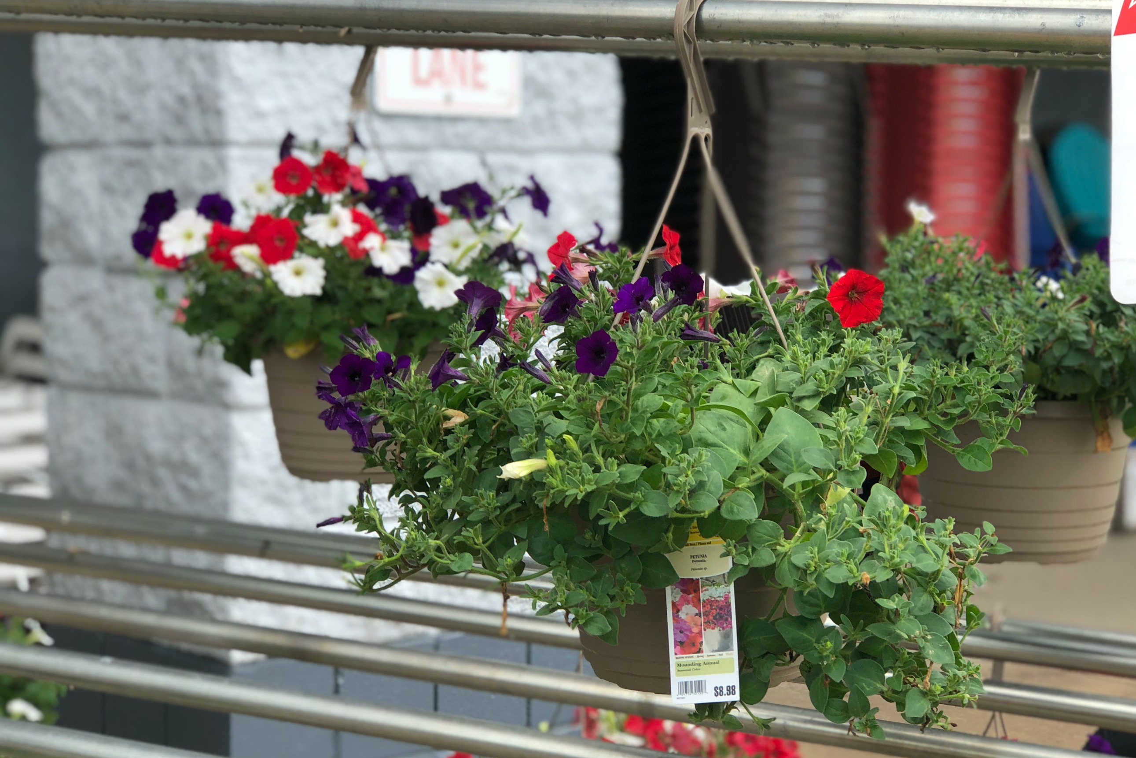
Query: Pixel [295, 379] or the tan plastic pot seen at [653, 638], farther from camera?
Result: Pixel [295, 379].
Query: Is the petunia plant seen at [680, 452] less than 2.3 feet out from the lens? Return a boolean.
Result: False
Query: Given the second hanging basket seen at [1037, 486] and the plant tag seen at [702, 624], return the one closer to the camera.
Result: The plant tag.
Query: Next: pixel [691, 610] or the hanging flower basket seen at [326, 280], which is closer to the camera?
Result: Pixel [691, 610].
